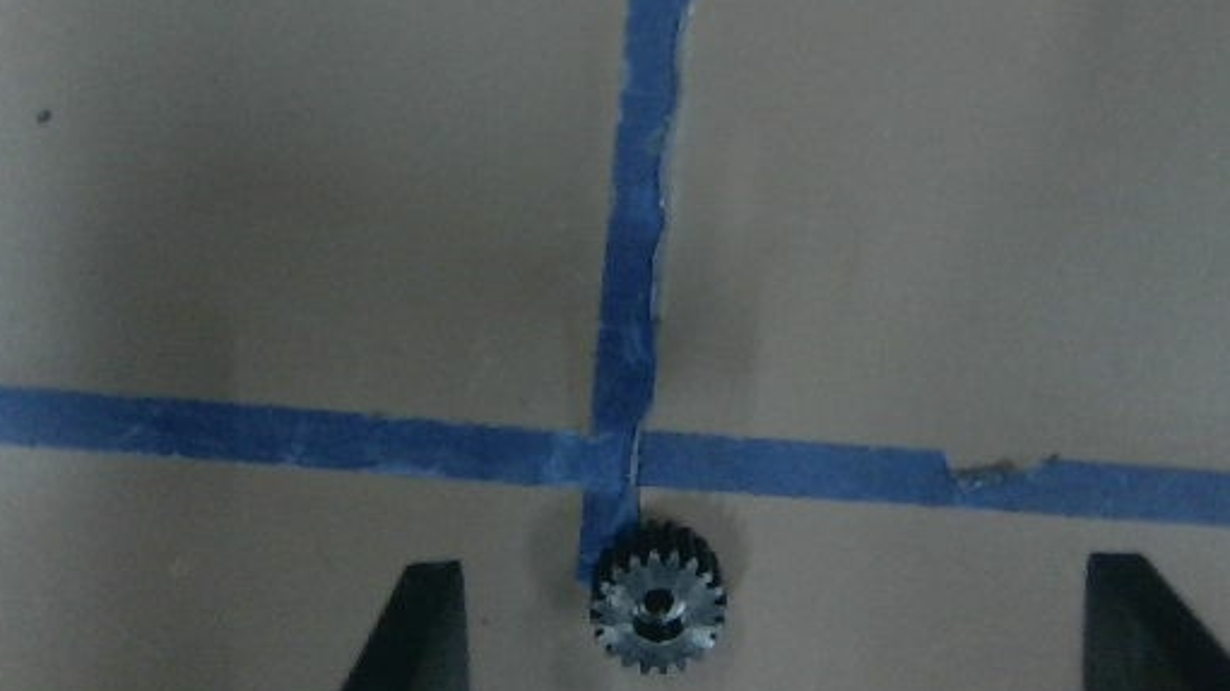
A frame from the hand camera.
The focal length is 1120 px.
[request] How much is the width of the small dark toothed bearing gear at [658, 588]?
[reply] 2.1cm
